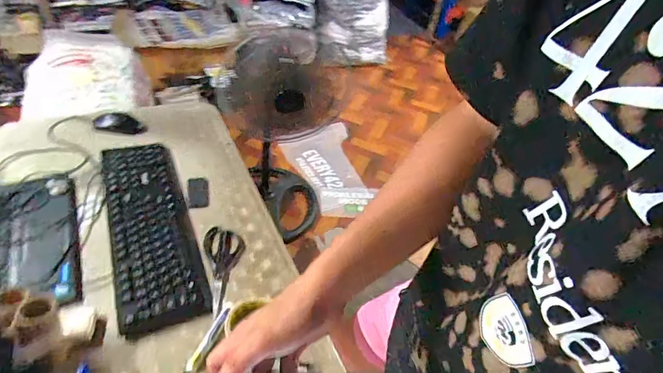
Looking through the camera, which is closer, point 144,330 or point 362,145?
point 144,330

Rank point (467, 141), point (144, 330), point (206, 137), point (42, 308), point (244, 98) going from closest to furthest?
point (467, 141), point (42, 308), point (144, 330), point (206, 137), point (244, 98)

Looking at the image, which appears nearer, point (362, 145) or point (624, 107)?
point (624, 107)

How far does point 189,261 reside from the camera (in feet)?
2.275

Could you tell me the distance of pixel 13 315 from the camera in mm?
495

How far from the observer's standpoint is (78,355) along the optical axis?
57.1 cm

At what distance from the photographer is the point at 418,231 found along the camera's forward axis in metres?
0.380

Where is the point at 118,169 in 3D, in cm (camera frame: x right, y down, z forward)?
(-45.2, -3.7, 81.9)

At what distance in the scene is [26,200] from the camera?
2.474 ft

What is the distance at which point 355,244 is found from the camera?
14.19 inches

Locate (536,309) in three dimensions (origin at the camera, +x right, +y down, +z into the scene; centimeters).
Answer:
(12.2, 7.3, 25.3)

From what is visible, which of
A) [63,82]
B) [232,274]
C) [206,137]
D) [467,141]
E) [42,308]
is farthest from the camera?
[63,82]

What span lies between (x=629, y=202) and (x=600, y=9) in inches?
4.07

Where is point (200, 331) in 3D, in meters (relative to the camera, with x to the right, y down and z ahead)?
(-0.206, 0.225, 0.622)

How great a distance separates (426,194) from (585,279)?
0.528ft

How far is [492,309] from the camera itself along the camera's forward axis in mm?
297

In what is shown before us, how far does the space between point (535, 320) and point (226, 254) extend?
1.860ft

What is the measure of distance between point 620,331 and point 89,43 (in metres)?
1.718

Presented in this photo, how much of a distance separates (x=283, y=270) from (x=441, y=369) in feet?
1.300

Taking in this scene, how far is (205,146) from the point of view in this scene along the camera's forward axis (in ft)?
3.185

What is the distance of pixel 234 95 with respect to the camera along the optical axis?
2634mm

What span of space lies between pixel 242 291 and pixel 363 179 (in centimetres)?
172.8

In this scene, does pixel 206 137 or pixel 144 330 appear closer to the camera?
pixel 144 330
